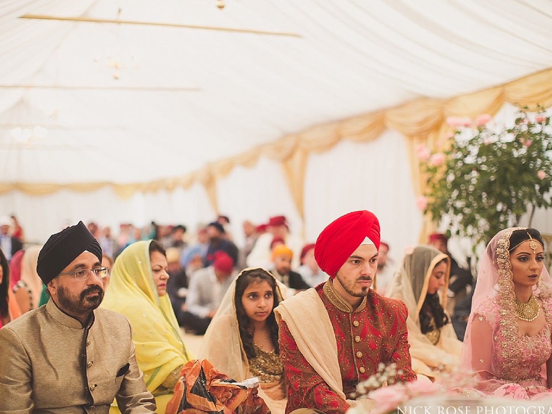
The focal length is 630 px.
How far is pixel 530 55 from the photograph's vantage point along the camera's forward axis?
16.6 ft

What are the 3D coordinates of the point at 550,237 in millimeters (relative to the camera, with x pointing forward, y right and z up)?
(5327, 2312, -254)

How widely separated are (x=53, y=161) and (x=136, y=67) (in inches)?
321

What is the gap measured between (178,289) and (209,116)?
306 centimetres

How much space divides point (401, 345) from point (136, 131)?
9.35 m

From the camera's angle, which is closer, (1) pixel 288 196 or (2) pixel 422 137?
(2) pixel 422 137

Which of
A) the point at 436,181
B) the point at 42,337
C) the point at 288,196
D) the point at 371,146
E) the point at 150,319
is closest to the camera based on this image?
the point at 42,337

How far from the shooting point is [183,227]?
32.5 feet

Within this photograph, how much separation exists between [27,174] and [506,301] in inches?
548

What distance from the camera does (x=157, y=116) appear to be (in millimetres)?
9879

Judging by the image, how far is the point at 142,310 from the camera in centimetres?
300

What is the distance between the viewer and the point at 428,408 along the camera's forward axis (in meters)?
2.04

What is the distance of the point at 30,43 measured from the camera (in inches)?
244

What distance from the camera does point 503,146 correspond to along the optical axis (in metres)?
5.43

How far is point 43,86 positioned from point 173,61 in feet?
6.00

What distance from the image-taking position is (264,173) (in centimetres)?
1077

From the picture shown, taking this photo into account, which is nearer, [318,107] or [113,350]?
[113,350]

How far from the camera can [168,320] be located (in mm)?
3155

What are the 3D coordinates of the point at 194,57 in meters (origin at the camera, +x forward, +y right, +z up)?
(7.05, -0.92, 1.68)

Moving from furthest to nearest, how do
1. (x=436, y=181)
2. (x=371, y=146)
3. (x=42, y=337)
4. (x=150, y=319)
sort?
1. (x=371, y=146)
2. (x=436, y=181)
3. (x=150, y=319)
4. (x=42, y=337)

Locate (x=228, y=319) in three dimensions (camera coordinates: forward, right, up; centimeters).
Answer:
(315, -24, -56)

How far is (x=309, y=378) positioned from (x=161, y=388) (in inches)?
39.8

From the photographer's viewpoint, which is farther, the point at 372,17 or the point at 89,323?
the point at 372,17
